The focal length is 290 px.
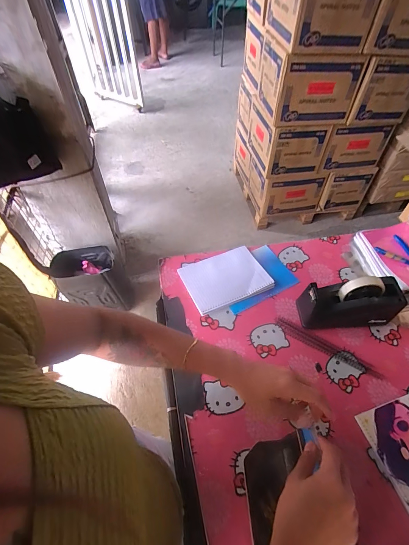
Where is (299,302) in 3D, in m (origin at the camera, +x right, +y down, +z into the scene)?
(0.213, 0.069, 0.613)

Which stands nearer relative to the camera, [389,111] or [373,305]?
[373,305]

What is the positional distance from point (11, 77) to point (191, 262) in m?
0.875

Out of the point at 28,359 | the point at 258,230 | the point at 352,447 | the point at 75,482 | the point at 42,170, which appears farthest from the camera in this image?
the point at 258,230

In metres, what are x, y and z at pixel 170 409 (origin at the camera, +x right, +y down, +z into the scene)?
(-0.066, 0.273, 0.545)

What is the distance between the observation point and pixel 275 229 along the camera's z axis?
2225mm

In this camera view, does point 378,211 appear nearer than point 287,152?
No

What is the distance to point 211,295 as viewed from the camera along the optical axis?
0.673 m

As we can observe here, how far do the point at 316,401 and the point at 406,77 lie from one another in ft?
6.304

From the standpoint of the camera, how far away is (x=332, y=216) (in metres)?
2.227

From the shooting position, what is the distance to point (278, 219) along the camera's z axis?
7.093ft

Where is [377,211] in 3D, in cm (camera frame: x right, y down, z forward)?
(143.7, -48.6, 232.3)

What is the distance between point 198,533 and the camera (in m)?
0.450

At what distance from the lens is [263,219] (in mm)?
2133

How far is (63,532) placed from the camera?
166mm

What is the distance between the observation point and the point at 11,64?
1.009 meters

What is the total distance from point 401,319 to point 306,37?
53.20 inches

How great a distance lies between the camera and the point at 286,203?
2.051 m

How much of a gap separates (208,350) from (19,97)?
1134 millimetres

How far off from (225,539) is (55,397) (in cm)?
38.5

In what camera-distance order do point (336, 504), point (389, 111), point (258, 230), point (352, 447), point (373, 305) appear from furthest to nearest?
point (258, 230), point (389, 111), point (373, 305), point (352, 447), point (336, 504)

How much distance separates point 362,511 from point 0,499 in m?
0.525

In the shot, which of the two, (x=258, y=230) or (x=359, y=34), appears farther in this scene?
(x=258, y=230)
